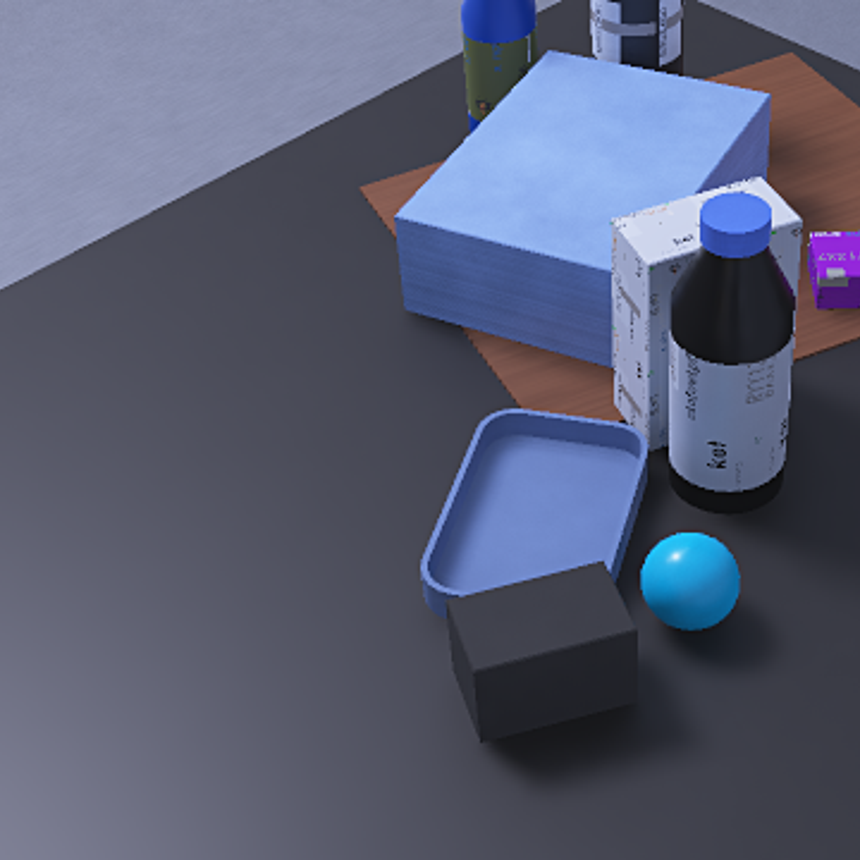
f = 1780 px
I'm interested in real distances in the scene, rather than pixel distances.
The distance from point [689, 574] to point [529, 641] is 8.1 centimeters.
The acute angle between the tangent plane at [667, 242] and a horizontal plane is 0°.
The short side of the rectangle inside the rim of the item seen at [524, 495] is 7.9 centimeters.
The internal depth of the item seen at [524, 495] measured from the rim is 1.5 centimeters.
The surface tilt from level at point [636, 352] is 90°.
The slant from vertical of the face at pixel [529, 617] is 90°.
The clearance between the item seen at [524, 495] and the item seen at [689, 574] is 1.5 centimeters.
